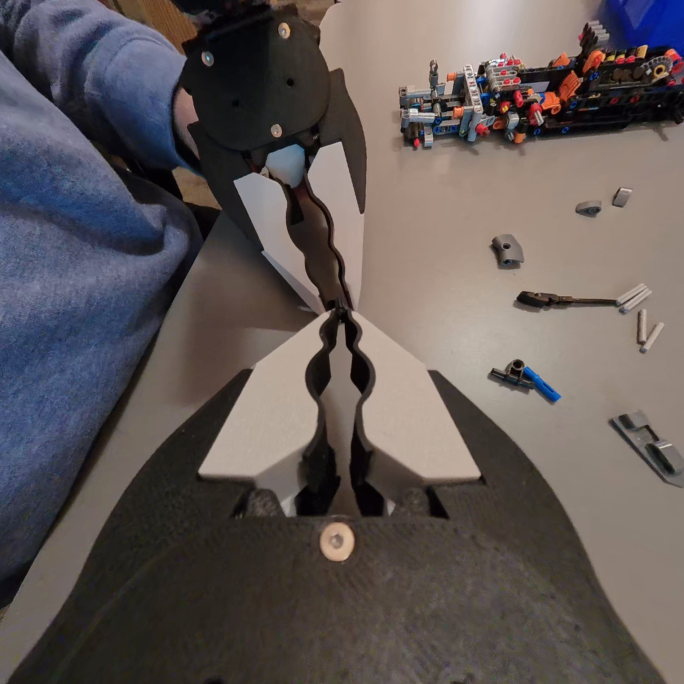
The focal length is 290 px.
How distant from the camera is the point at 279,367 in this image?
9.4cm

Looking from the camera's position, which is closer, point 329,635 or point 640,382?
point 329,635

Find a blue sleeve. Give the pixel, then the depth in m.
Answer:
[128,85], 0.209 m

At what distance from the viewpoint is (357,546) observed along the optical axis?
1.95 inches

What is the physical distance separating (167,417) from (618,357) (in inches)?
11.42

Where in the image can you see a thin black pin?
(340,309)

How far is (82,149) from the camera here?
0.588 ft

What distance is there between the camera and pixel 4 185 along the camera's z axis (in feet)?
0.473

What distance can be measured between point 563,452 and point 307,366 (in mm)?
156

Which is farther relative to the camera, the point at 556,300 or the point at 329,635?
the point at 556,300

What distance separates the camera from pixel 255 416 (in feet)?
0.254

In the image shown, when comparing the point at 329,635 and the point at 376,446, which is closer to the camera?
the point at 329,635

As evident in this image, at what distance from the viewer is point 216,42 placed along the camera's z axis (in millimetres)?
141

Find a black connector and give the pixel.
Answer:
[515,373]

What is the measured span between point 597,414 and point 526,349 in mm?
49

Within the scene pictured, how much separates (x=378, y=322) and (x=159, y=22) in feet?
2.227

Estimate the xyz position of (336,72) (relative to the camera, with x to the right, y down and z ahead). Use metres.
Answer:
(-0.003, -0.144, 0.155)

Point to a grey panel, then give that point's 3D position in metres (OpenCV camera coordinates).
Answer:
(650, 448), at (0.161, 0.056, 0.153)

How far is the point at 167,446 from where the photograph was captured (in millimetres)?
69

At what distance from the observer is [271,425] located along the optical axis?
7.5 centimetres

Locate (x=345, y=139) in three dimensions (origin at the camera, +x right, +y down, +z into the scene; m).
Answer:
(0.001, -0.116, 0.166)
